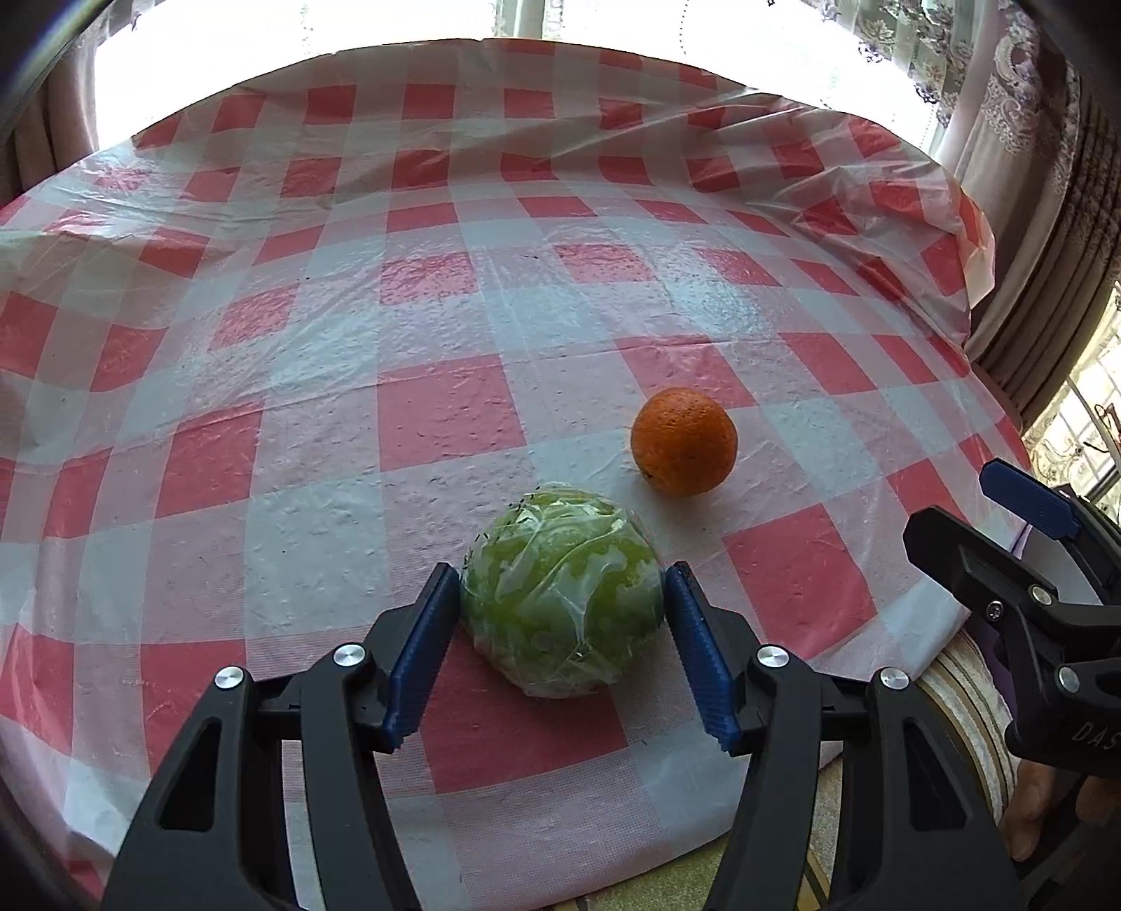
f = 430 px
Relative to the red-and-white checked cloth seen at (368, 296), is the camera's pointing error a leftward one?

no

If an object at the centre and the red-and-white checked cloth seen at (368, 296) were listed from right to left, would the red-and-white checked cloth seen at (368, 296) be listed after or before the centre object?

after

